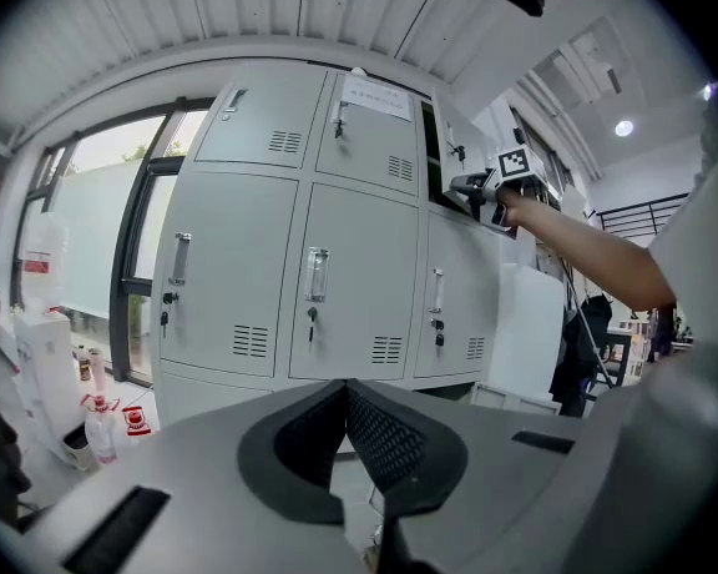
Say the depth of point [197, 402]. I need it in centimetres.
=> around 28.4cm
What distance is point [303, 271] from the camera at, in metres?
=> around 0.364m
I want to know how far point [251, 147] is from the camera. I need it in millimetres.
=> around 332mm
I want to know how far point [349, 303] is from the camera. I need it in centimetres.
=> around 39.0cm
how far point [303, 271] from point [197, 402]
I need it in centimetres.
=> around 37.6cm
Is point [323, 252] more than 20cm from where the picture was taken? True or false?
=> true
